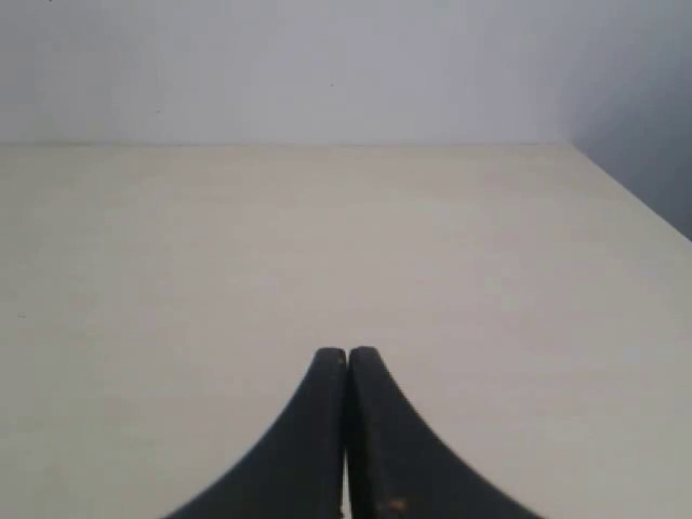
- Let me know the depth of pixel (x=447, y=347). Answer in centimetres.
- approximately 38.7cm
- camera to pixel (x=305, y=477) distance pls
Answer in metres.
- approximately 0.070m
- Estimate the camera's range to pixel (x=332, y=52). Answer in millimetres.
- approximately 611mm
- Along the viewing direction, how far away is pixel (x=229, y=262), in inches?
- approximately 18.1in
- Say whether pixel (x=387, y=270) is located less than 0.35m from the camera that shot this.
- nope
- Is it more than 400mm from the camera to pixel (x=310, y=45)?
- yep
